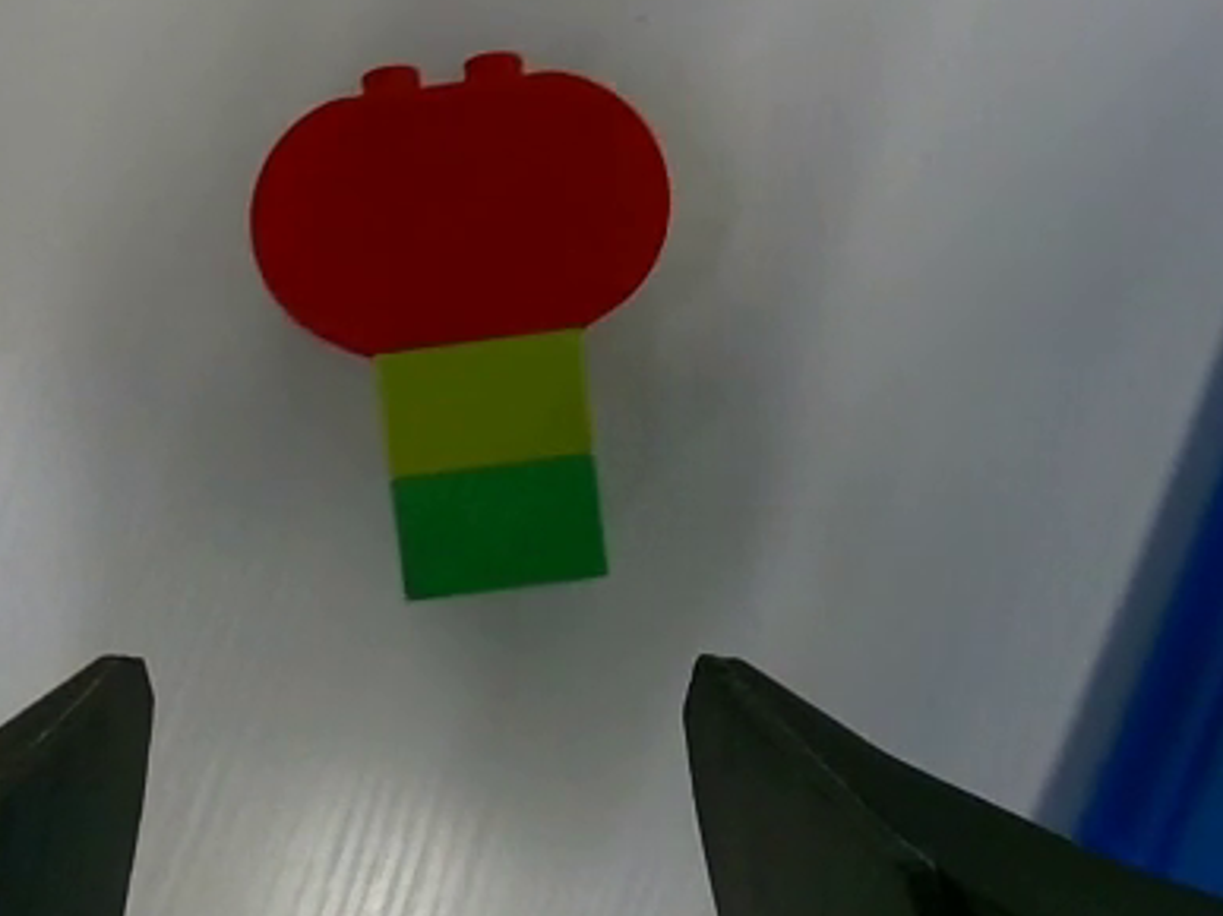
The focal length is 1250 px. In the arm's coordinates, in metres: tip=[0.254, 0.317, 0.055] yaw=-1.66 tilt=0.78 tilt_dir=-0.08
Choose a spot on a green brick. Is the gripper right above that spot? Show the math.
Green brick: pixel (523, 522)
Going straight down, the gripper lands at: (420, 614)
Error right in the image ≈ 0.015 m
Error up in the image ≈ 0.018 m
Image right, in the arm's axes = (cos(yaw), sin(yaw)) = (cos(-1.66), sin(-1.66)) = (-0.089, -0.996)
Image up, in the arm's axes = (-sin(yaw), cos(yaw)) = (0.996, -0.089)
Move = error right · image right + error up · image up = 0.015 · (-0.089, -0.996) + 0.018 · (0.996, -0.089) = (0.017, -0.017) m
Goal = tip + move = (0.254, 0.317) + (0.017, -0.017) = (0.271, 0.300) m
Distance to move = √(0.017² + (-0.017)²) = 0.024 m
Lined up (within 0.02 m)? 0.024 ≥ 0.02, so no
